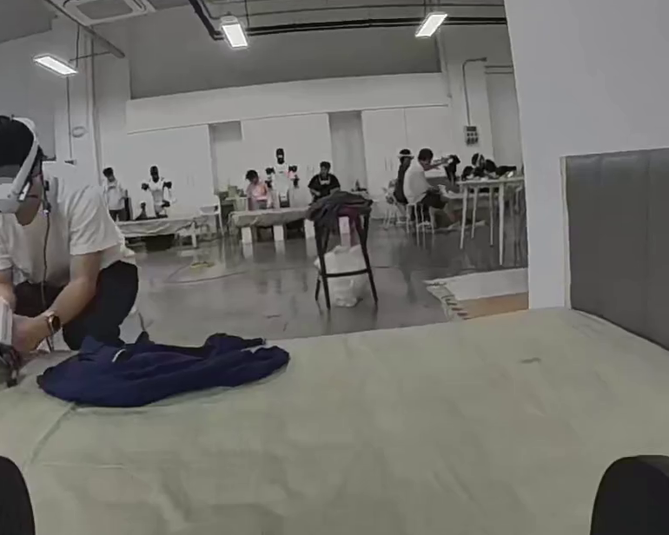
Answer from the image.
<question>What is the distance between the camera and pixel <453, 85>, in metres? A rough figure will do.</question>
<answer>7.89 m</answer>
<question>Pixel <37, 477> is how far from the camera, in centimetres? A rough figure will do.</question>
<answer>55 cm</answer>
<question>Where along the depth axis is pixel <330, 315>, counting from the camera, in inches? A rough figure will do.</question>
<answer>130 in</answer>
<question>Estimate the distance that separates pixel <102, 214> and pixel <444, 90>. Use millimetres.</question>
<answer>7598 mm</answer>
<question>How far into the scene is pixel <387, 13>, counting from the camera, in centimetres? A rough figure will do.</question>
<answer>818 cm</answer>
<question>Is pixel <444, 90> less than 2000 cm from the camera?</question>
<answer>yep</answer>
